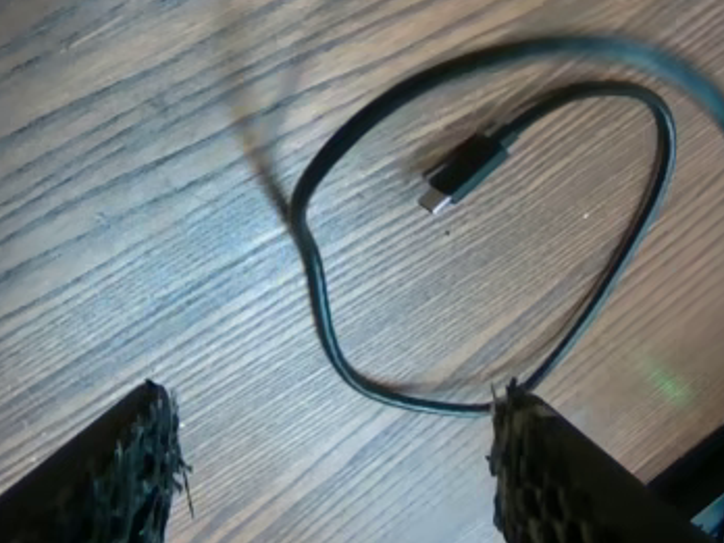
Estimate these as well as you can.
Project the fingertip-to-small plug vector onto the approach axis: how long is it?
0.118 metres.

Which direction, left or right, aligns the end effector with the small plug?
Right.

